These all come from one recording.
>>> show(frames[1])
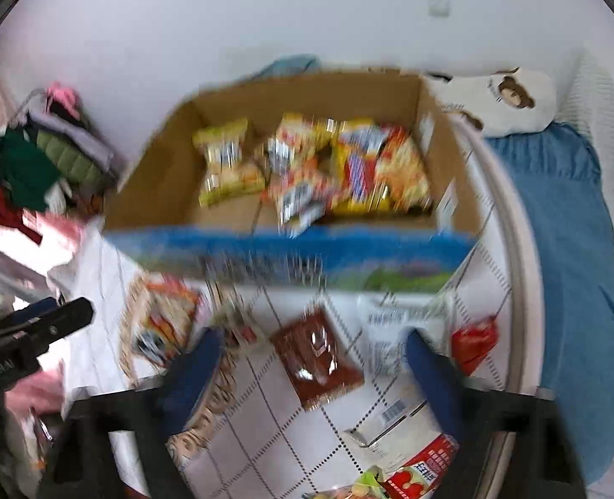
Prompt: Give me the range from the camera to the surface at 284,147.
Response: 32.7 cm

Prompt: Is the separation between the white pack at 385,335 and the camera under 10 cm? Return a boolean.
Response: False

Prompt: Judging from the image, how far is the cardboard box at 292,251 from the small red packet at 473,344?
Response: 19.3 cm

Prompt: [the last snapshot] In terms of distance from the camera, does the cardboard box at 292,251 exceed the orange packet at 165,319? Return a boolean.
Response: False

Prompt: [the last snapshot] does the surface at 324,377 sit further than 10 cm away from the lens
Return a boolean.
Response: True

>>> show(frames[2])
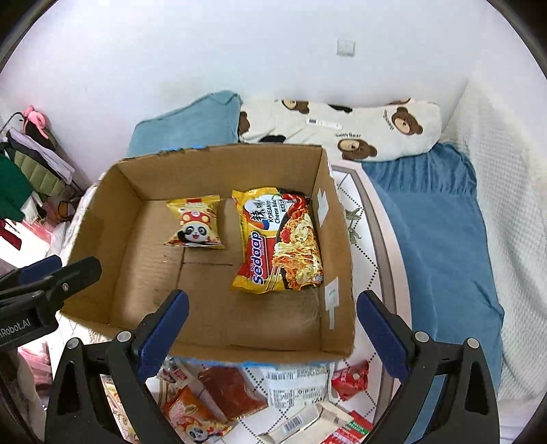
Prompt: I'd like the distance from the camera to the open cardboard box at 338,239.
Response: 22.8 cm

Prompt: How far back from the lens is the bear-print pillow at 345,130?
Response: 89.1 cm

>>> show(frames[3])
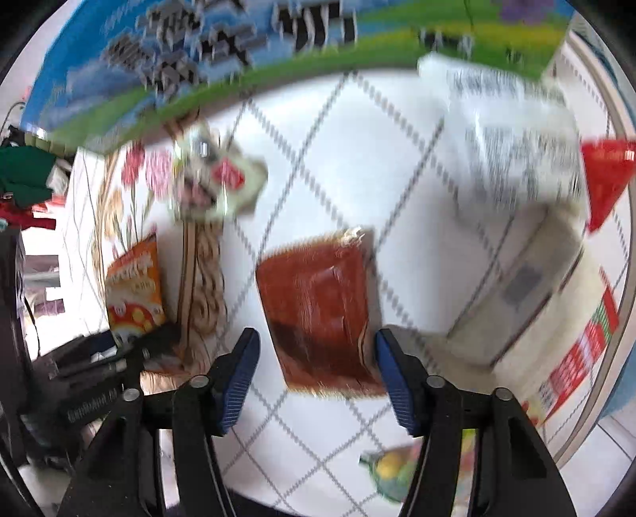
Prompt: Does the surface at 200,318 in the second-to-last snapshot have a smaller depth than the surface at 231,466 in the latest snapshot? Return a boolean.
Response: False

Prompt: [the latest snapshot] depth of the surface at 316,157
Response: 10.6 cm

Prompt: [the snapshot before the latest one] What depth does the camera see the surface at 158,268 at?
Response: 30.7 cm

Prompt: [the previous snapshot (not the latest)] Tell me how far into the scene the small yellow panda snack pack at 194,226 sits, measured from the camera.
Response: 30.6 cm

